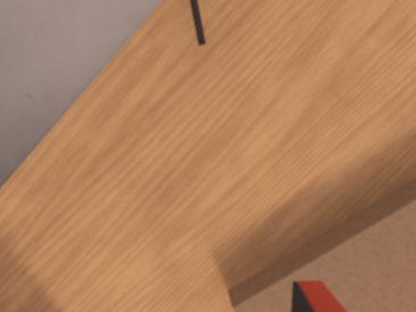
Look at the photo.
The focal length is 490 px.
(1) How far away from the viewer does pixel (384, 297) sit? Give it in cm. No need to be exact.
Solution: 27 centimetres
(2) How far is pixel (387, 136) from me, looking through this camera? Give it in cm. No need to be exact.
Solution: 28 centimetres
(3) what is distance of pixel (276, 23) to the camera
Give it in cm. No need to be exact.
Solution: 26 centimetres
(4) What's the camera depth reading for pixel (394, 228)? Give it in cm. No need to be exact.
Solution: 27 centimetres
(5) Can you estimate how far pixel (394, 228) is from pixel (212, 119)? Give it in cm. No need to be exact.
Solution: 11 centimetres
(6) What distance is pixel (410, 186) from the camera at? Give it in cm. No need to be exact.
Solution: 28 centimetres
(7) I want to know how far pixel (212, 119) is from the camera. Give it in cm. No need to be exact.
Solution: 27 centimetres
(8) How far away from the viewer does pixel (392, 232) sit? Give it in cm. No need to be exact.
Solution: 27 centimetres
